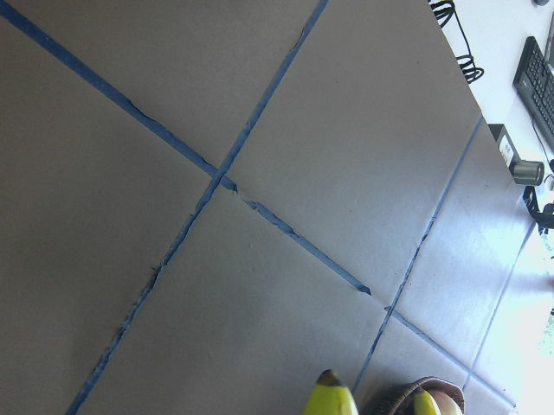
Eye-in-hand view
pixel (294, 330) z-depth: 51 centimetres.
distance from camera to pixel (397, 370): 69 centimetres.
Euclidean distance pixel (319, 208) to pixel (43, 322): 32 centimetres.
